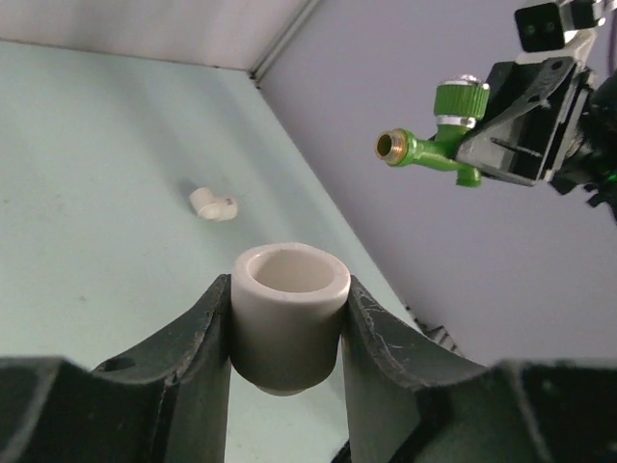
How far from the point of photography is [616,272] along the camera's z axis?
71.0 centimetres

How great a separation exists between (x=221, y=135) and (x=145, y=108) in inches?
5.58

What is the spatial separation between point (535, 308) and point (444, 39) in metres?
0.54

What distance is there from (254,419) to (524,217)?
594mm

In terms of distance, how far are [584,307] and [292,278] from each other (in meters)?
0.81

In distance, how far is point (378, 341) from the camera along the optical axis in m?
0.09

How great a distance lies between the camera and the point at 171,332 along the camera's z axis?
91 mm

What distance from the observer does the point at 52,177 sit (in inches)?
19.25

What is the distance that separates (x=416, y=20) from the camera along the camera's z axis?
2.599 ft

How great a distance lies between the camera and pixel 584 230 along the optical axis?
72.2 centimetres

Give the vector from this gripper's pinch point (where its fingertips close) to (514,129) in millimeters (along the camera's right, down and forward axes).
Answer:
(169, -99, 182)

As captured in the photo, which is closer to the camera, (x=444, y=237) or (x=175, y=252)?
(x=175, y=252)

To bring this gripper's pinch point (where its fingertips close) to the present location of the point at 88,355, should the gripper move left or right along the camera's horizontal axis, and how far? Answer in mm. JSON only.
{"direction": "left", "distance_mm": 217}

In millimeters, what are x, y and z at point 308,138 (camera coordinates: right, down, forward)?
(1, -219, 981)

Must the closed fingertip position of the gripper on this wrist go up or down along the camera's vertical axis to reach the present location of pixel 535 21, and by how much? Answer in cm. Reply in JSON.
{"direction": "up", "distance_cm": 19.7}

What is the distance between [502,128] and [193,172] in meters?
0.47

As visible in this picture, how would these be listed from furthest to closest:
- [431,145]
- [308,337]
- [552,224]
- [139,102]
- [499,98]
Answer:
[552,224] > [139,102] > [499,98] > [431,145] > [308,337]

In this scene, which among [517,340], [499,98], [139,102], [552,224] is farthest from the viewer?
[517,340]

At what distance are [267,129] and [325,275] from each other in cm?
78.3

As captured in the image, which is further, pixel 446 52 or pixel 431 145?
pixel 446 52

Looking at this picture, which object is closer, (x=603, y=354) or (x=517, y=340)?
(x=603, y=354)

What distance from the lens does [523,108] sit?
1.051 ft

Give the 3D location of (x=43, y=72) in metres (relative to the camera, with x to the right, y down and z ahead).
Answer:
(-0.368, -0.220, 0.563)

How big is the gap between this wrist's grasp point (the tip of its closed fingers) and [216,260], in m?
0.46

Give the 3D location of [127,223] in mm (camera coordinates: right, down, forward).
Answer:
(-232, -10, 526)

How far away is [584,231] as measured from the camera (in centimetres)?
72.3

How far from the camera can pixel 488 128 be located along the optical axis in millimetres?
316
